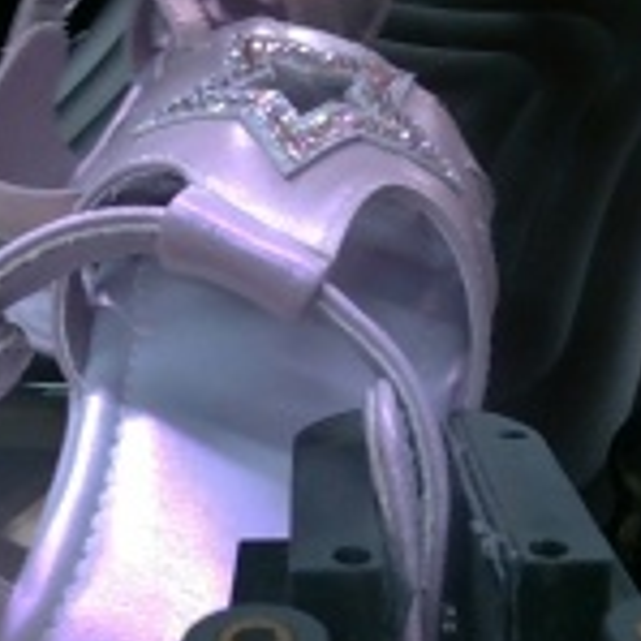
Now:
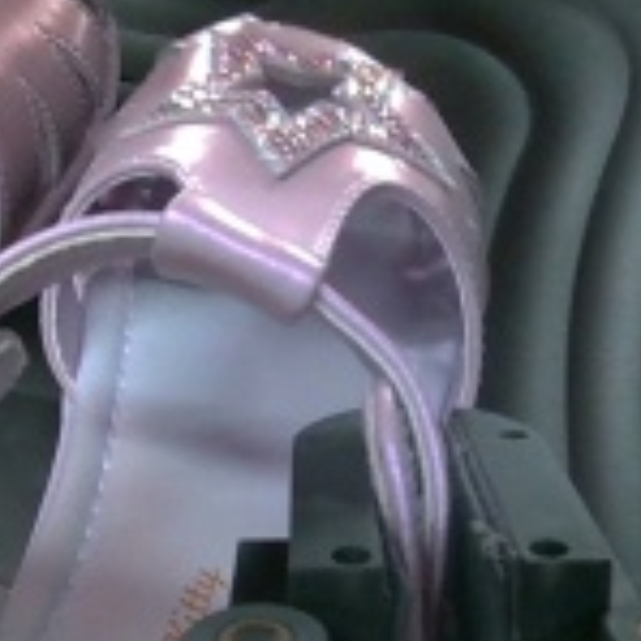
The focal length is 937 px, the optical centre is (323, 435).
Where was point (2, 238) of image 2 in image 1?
hidden
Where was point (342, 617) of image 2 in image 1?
on the gripper
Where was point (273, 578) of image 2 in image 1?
on the gripper
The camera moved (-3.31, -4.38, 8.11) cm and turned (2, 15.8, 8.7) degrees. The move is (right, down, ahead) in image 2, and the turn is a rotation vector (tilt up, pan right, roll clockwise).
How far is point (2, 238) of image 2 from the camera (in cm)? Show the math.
In image 1: hidden, so can't triangulate
Depth: about 17.3 cm
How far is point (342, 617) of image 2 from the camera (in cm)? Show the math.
In image 1: it moves with the camera, so can't triangulate
Depth: about 8.2 cm
